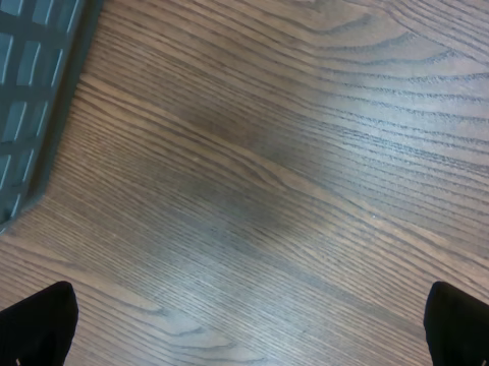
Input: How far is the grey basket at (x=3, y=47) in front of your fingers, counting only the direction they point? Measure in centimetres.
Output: approx. 10.7 centimeters
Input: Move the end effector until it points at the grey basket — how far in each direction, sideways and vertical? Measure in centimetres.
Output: left by 12.2 centimeters and up by 6.2 centimeters
